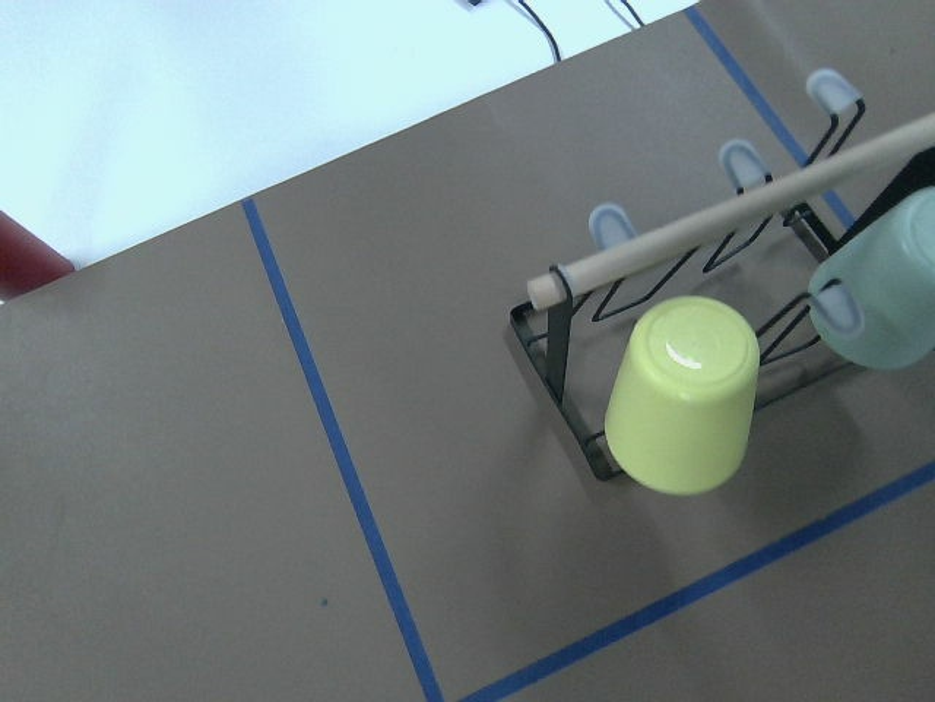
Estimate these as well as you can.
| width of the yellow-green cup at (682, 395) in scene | 66 millimeters |
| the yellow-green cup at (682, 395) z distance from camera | 305 millimeters |
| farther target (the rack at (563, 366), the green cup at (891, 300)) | the rack |
